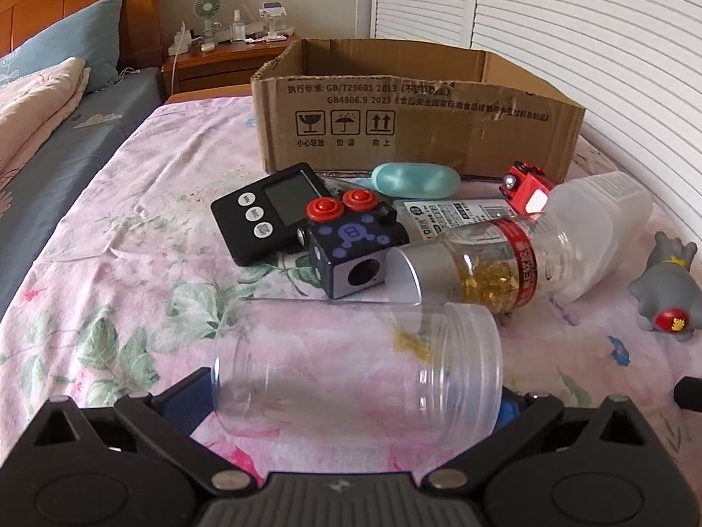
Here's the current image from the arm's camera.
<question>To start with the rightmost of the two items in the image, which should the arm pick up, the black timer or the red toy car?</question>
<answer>the red toy car</answer>
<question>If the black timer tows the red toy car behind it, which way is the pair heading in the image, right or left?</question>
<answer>left</answer>
